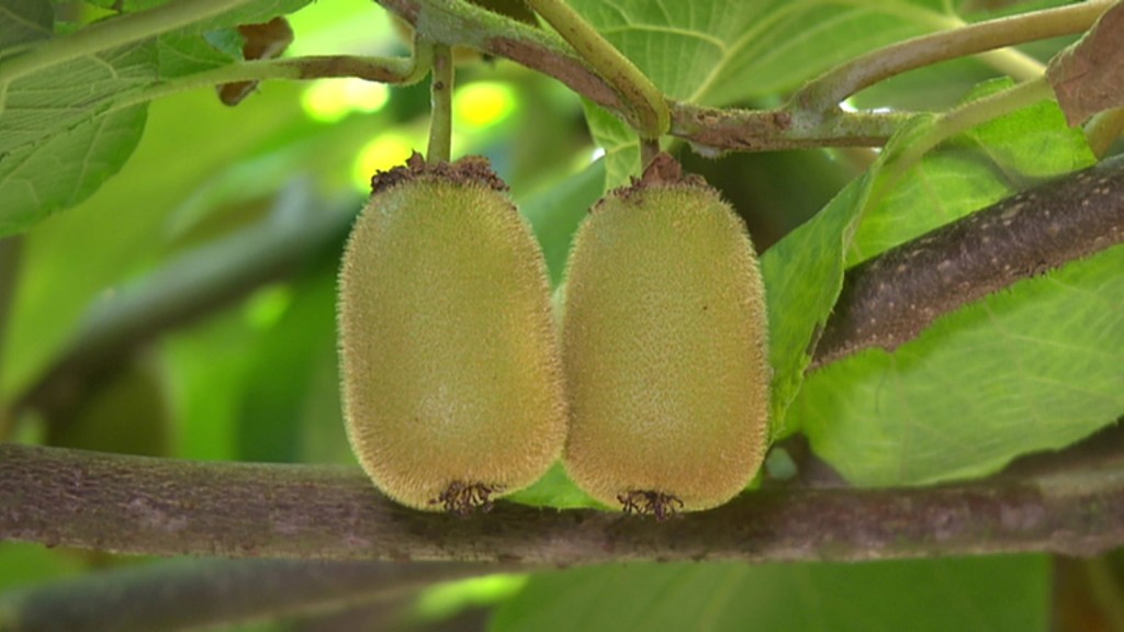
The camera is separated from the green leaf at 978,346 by 54 centimetres.
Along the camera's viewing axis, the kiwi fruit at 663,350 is 44 centimetres out.
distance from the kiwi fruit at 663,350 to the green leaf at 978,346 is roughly 13 centimetres
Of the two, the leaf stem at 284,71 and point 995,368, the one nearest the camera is the leaf stem at 284,71.
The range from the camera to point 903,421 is 56 centimetres.
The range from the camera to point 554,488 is 50 centimetres.
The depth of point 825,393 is 56 centimetres.
